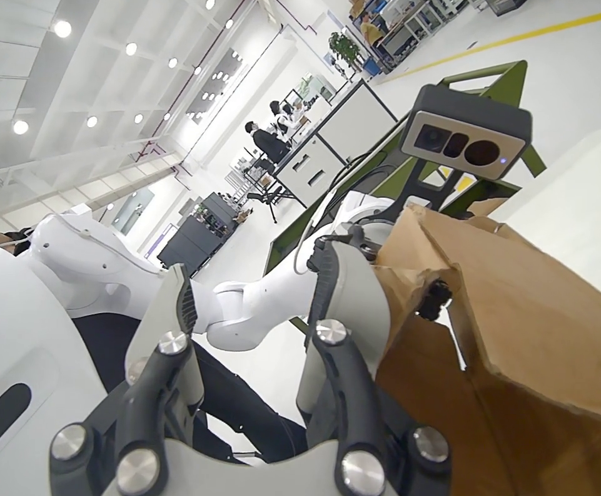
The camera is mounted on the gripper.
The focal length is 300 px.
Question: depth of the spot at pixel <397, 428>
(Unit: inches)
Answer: 2.8in

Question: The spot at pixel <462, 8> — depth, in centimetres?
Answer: 472.1cm

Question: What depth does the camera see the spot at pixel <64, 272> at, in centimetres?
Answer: 33.7cm

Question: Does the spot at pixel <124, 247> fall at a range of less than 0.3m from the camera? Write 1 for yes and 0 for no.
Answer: 0

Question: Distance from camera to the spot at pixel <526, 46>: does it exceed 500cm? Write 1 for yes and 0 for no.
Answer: 0

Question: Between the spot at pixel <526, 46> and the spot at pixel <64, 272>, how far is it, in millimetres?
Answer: 3358mm

